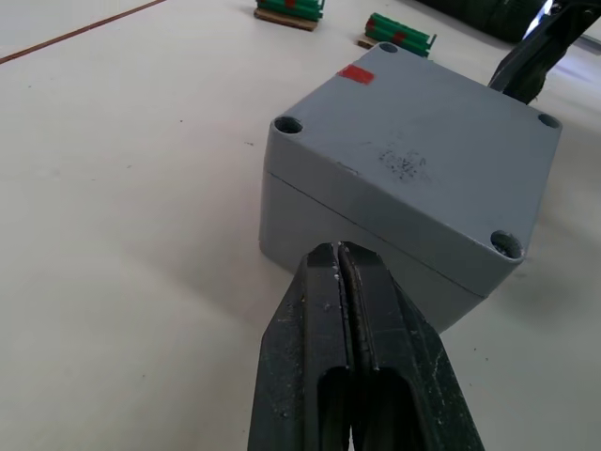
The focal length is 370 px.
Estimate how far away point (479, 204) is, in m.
0.09
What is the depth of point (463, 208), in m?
0.09
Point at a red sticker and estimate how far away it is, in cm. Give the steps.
Position in the image: (353, 72)
Edges: (343, 69), (371, 79)
Apparent size = √((371 − 343)² + (79 − 69)²) = 30 px
True size ≈ 1.0 cm
Depth = focal length × true size ÷ apparent size = 370 × 1.0 ÷ 30 = 12.3 cm
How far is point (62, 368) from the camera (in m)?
0.10
